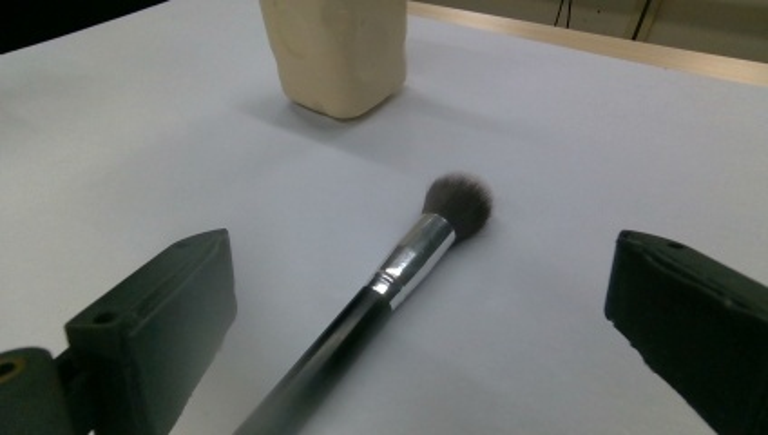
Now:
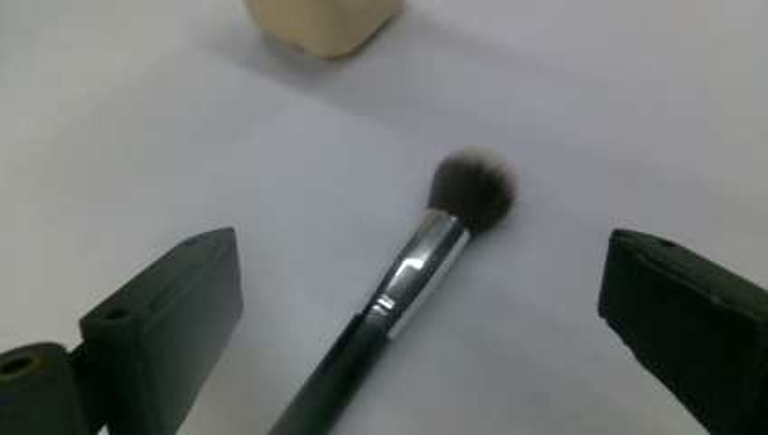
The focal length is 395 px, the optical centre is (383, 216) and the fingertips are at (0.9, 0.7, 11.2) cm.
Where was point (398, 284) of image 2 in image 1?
[396, 265]
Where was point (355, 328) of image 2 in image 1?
[358, 300]
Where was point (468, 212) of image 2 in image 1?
[455, 216]
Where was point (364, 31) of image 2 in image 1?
[372, 100]
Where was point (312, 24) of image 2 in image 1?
[332, 90]
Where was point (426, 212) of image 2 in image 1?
[419, 218]
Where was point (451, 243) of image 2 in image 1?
[441, 240]
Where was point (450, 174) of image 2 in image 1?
[440, 188]
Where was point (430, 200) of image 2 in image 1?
[423, 208]
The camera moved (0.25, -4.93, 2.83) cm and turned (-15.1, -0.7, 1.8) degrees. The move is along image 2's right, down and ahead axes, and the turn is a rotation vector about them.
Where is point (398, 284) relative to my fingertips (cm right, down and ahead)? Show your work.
In image 1: (396, 265)
Lens distortion: small
With the camera's turn undone = (396, 265) rotated by (15.1, 0.7, -1.8) degrees = (401, 160)
Disparity in y = 160 - 284 = -124 px
Pixels from centre = 160 - 216 = -56 px
Depth = (focal length * move down - pixels from centre * move ahead) / disparity = (395 * (-4.93) - (-56) * 2.83) / (-124) = (-1947.35 - (-158.48)) / (-124) = -1788.87 / (-124) = 14.4 cm
Right of the camera = (x - centre x) * depth / focal length = (398 - 383) * 14.4 / 395 = 0.5 cm
Down from the camera = (y - centre y) * depth / focal length = (284 - 216) * 14.4 / 395 = 2.5 cm
From the fingertips = (right, down, depth) - fingertips = (0.5, 2.5, 14.4) - (0.9, 0.7, 11.2) = (-0.4, 1.8, 3.2) cm
Between the fingers? no
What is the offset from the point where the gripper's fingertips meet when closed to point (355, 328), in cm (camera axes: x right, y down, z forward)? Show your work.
In image 1: (358, 300)
Lens distortion: small
With the camera's turn undone = (358, 300) rotated by (15.1, 0.7, -1.8) degrees = (364, 195)
Disparity in y = 195 - 328 = -133 px
Pixels from centre = 195 - 216 = -21 px
Depth = (focal length * move down - pixels from centre * move ahead) / disparity = (395 * (-4.93) - (-21) * 2.83) / (-133) = (-1947.35 - (-59.43)) / (-133) = -1887.92 / (-133) = 14.2 cm
Right of the camera = (x - centre x) * depth / focal length = (355 - 383) * 14.2 / 395 = -1.0 cm
Down from the camera = (y - centre y) * depth / focal length = (328 - 216) * 14.2 / 395 = 4.0 cm
From the fingertips = (right, down, depth) - fingertips = (-1.0, 4.0, 14.2) - (0.9, 0.7, 11.2) = (-1.9, 3.3, 3.0) cm
Between the fingers? no
